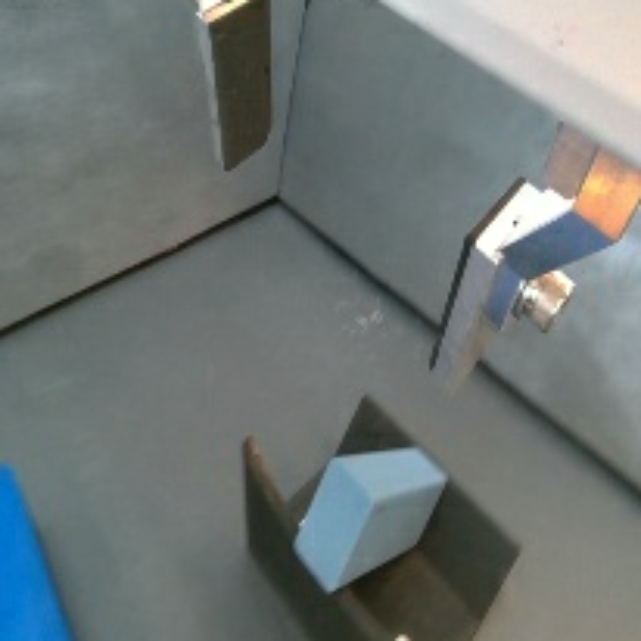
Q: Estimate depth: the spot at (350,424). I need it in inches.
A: around 13.3 inches
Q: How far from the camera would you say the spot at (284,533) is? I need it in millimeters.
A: around 247 millimeters
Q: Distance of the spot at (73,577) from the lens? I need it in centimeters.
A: around 27.9 centimeters
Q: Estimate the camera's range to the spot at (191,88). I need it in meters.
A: around 0.508 meters
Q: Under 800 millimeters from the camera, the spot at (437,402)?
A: yep
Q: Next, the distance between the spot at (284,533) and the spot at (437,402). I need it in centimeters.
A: around 18.2 centimeters
